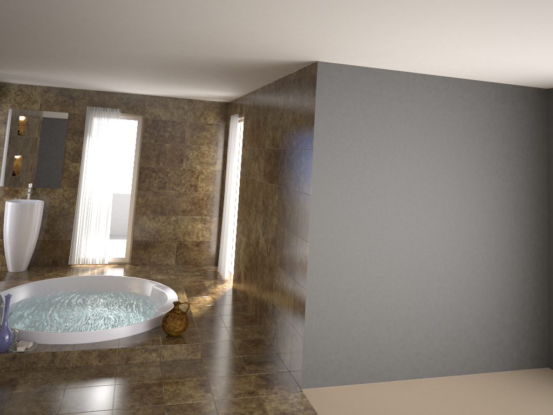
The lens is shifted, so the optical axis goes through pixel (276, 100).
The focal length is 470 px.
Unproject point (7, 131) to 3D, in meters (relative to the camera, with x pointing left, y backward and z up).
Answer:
(3.73, -6.49, -0.43)

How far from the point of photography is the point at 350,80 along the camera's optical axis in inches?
151

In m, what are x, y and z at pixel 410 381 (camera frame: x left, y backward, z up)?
(-1.07, -3.72, -2.24)

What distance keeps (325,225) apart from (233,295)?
8.46 feet

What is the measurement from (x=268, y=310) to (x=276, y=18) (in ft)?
10.0

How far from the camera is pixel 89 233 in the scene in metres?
6.63

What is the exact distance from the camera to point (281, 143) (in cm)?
452

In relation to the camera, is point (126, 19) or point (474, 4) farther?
point (126, 19)

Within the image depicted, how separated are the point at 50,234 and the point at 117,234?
276 cm

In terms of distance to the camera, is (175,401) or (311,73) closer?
(175,401)

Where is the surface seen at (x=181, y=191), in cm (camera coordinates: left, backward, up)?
(144, -709, -139)

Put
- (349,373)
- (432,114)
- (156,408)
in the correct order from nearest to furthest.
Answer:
(156,408), (349,373), (432,114)

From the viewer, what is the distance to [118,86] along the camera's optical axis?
6.20 m

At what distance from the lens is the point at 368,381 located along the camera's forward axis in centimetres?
365

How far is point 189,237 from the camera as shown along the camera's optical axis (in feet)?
23.2

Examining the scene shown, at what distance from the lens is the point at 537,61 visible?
3346 millimetres

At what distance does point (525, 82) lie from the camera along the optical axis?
13.8ft

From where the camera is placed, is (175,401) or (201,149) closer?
(175,401)

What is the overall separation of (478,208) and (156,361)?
118 inches

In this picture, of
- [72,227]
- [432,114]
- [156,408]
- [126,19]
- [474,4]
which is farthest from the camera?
[72,227]

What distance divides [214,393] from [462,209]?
8.05ft

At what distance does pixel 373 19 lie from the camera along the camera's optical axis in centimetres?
256

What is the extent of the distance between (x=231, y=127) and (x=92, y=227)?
2.43 meters
